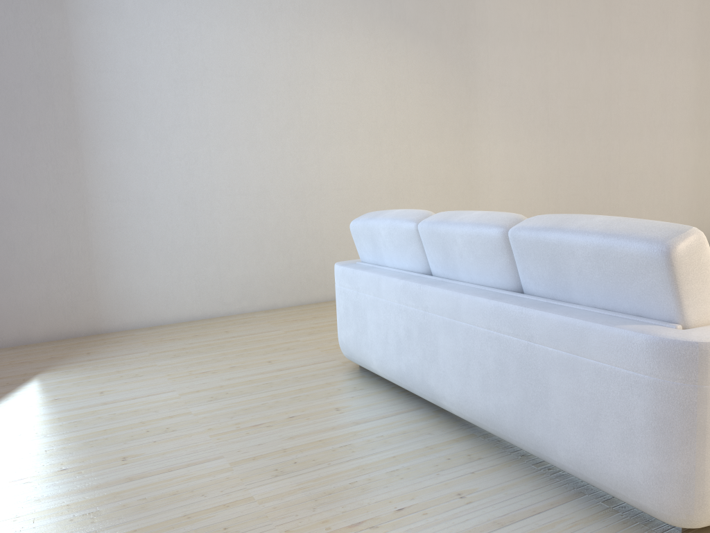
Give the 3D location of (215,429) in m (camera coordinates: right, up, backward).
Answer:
(-0.58, -0.68, -2.57)

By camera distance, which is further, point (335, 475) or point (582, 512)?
point (335, 475)

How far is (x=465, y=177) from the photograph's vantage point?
5.80 m

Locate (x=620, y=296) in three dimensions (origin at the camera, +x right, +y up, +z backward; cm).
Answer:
(78, -9, -180)

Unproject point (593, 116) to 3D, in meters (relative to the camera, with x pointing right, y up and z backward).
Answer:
(2.51, 1.57, -6.48)

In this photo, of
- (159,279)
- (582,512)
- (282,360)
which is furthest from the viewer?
(159,279)

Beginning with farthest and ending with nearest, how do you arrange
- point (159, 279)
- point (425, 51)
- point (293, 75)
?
point (425, 51)
point (293, 75)
point (159, 279)

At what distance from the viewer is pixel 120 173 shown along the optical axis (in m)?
4.40

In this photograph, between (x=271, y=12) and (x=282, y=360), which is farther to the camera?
(x=271, y=12)

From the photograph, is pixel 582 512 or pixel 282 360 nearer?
pixel 582 512

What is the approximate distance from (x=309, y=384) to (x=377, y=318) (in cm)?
53

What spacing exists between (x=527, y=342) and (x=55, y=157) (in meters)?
3.55

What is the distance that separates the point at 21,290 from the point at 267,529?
317 cm

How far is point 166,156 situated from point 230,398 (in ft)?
7.48

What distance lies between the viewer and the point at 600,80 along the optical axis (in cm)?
647

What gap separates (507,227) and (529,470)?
83 cm

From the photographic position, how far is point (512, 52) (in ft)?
19.4

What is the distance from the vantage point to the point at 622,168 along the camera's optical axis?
6.75 meters

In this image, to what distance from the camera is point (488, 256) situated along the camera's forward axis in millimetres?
2281

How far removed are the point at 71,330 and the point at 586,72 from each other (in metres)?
5.43

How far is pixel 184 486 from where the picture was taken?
82.5 inches

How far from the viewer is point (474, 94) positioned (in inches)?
226

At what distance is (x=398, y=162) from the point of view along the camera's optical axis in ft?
17.9
